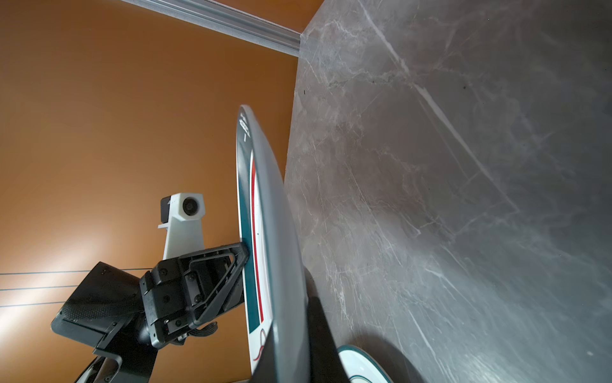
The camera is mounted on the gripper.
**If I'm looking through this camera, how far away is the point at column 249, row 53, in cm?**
In this image, the depth of the point at column 249, row 53 is roughly 58.0cm.

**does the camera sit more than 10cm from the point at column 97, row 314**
yes

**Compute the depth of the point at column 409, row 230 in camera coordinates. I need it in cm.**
Measured from the camera, the point at column 409, row 230 is 19.7cm away.

